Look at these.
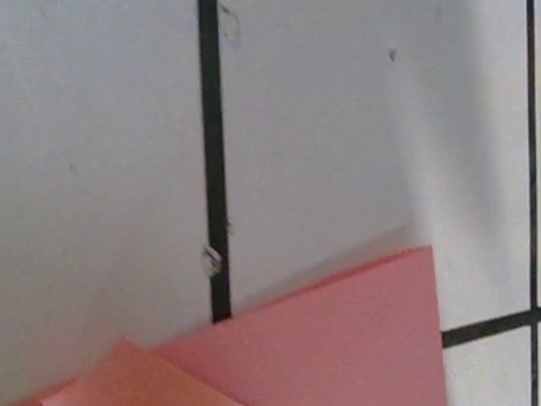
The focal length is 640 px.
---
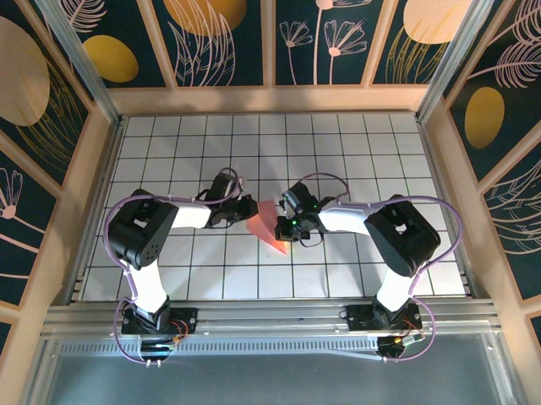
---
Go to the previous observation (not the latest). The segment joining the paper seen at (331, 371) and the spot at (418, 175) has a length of 4.5 cm.
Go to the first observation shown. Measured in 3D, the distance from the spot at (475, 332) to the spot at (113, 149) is 9.6 cm.
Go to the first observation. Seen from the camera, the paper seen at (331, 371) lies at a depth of 10.9 cm.
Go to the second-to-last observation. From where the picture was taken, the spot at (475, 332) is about 14.3 cm away.
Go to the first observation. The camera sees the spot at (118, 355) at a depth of 8.2 cm.
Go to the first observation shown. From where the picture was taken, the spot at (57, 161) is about 7.8 cm away.
